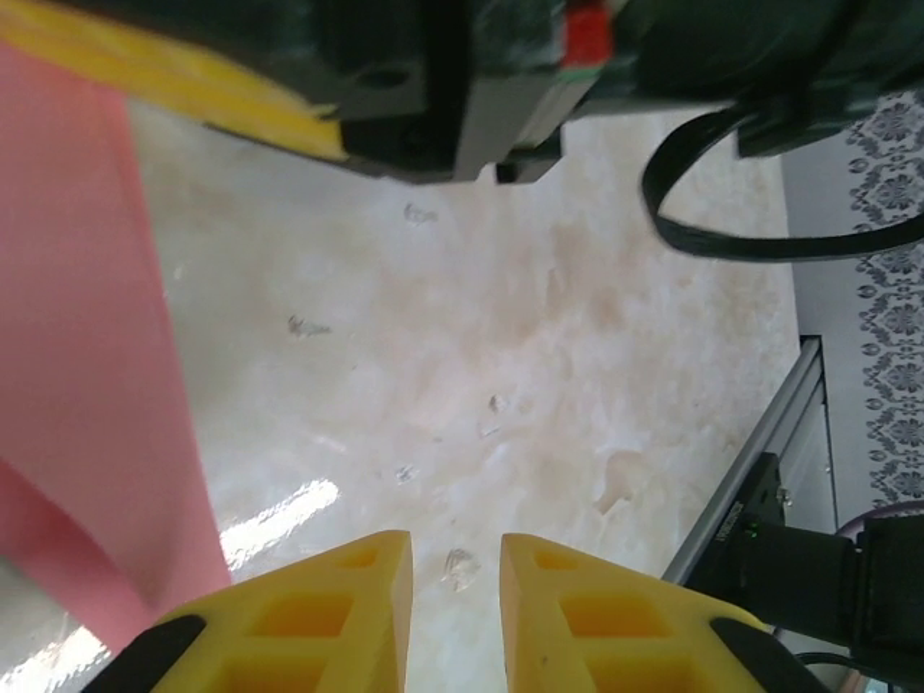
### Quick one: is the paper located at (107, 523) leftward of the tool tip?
Yes

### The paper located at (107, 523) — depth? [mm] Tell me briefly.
Close to 114 millimeters.

